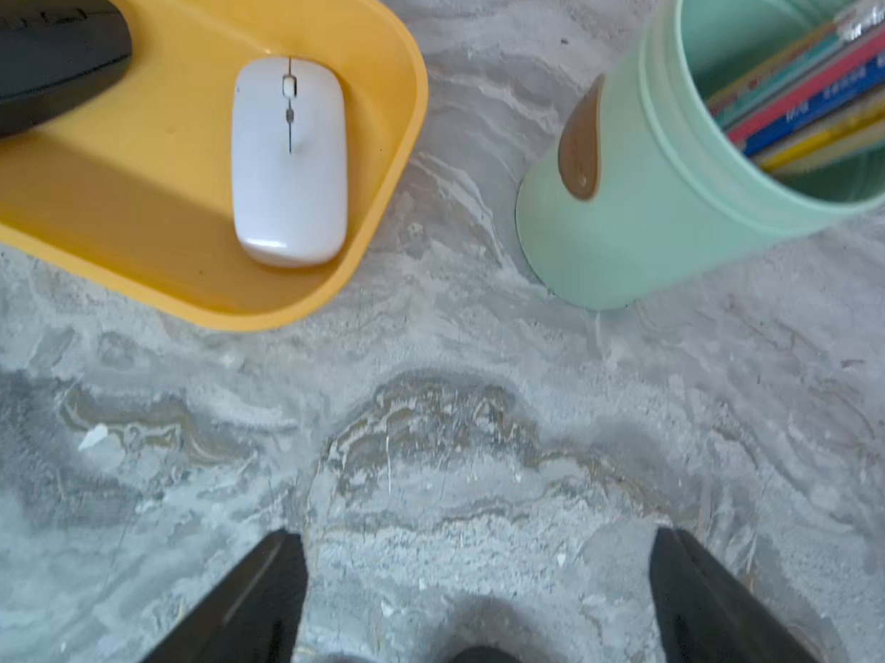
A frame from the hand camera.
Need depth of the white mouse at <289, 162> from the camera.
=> Maybe 247 millimeters.
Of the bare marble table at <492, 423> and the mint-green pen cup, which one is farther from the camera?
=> the bare marble table
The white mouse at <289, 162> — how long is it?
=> 110 millimeters or so.
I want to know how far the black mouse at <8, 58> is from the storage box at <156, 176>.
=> It's about 72 millimeters.
